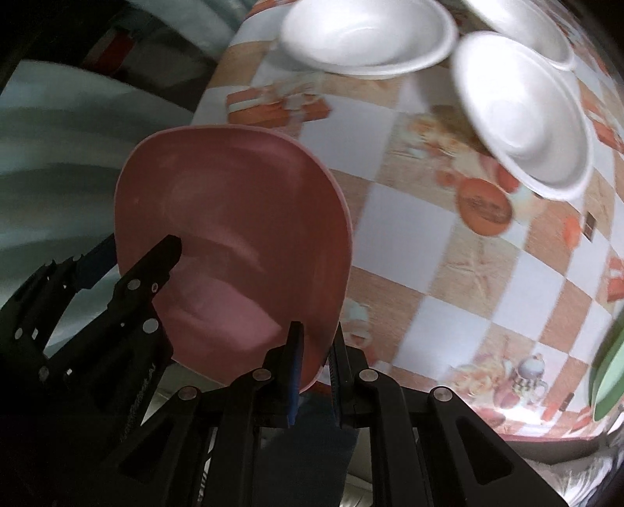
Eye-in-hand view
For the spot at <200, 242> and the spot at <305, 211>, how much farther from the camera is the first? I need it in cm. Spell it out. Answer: Two centimetres
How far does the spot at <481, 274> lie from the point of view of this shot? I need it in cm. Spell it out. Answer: Fourteen centimetres
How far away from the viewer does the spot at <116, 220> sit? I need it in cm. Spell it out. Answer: Ten centimetres
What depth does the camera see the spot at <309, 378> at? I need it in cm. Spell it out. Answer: Twelve centimetres
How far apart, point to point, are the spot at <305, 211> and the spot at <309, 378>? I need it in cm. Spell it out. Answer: Eight centimetres
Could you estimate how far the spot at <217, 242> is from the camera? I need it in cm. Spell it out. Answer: Thirteen centimetres
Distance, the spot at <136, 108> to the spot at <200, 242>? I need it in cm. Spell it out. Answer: Forty-seven centimetres
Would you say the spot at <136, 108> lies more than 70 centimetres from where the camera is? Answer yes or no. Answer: No
